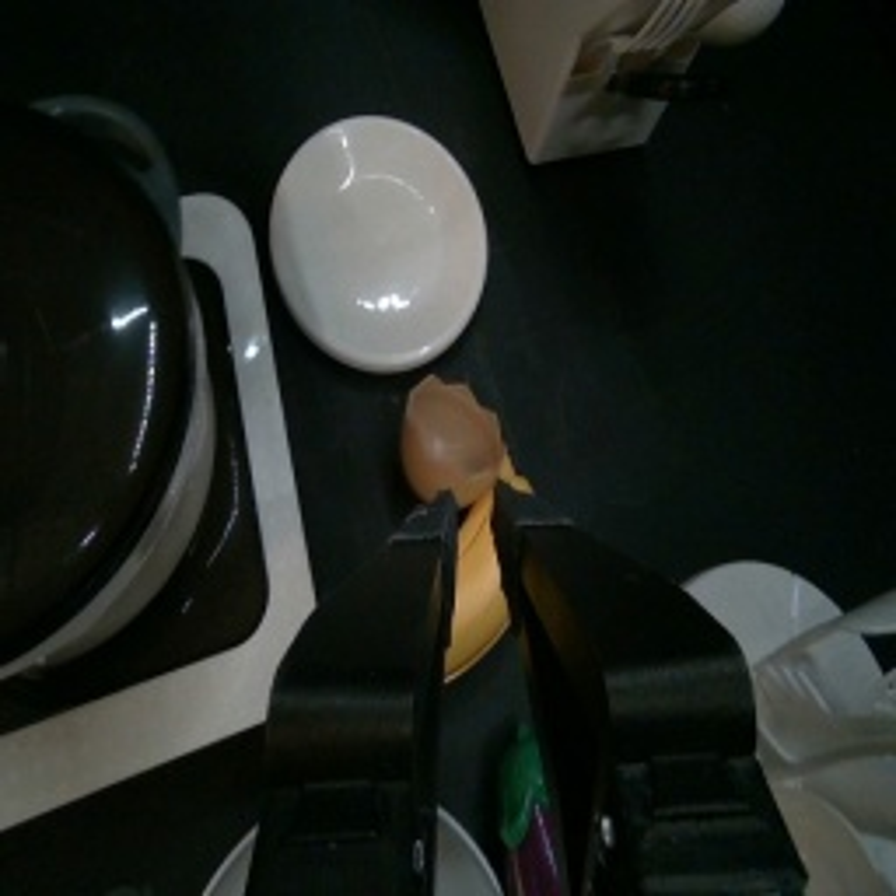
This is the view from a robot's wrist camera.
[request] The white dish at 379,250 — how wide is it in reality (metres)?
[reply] 0.097
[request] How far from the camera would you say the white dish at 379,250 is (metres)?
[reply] 0.254
